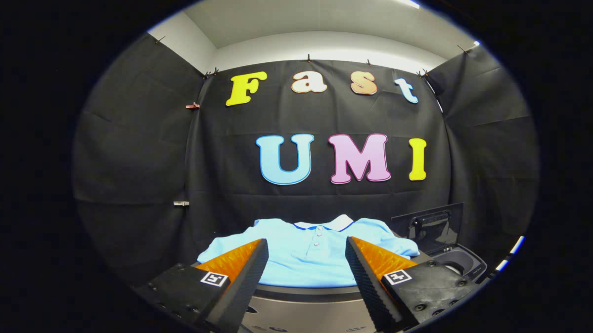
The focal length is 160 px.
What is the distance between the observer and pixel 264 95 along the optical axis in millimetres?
944

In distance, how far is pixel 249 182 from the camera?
88.4cm

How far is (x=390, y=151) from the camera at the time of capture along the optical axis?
861 mm

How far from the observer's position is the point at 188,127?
0.901 meters

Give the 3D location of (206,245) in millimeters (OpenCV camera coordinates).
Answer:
(-576, 552, 783)

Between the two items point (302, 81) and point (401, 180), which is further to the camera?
point (302, 81)

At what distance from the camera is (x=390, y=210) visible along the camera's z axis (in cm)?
80.9

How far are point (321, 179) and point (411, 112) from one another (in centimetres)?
85.9

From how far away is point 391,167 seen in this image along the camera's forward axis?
84.9cm

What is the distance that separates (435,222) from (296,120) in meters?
0.905

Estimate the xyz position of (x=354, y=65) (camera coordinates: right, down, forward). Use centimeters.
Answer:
(42.5, -90.3, 96.2)

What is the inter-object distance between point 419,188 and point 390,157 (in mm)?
314

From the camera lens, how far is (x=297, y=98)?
940mm

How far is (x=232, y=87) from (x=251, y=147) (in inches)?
22.41

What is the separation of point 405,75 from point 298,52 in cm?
92.8

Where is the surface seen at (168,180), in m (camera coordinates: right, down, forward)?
(-0.747, 0.079, 0.719)

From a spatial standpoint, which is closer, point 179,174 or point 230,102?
point 179,174

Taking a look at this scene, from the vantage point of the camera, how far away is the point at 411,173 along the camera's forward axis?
0.828 meters

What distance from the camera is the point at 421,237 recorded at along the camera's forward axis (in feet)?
1.241

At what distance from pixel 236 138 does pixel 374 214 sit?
0.956 m
